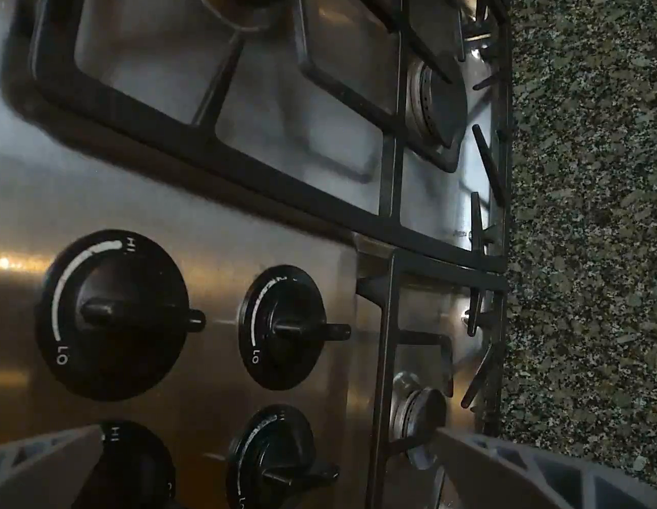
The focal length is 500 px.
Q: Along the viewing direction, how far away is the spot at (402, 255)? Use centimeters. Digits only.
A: 33.5
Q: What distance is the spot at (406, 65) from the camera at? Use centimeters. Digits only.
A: 34.9
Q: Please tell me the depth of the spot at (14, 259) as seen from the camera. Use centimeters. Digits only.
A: 15.7
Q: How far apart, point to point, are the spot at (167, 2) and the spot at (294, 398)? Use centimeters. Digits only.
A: 21.6
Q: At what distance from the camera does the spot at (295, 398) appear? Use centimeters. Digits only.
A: 27.3
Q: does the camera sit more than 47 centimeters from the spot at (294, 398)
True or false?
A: False.
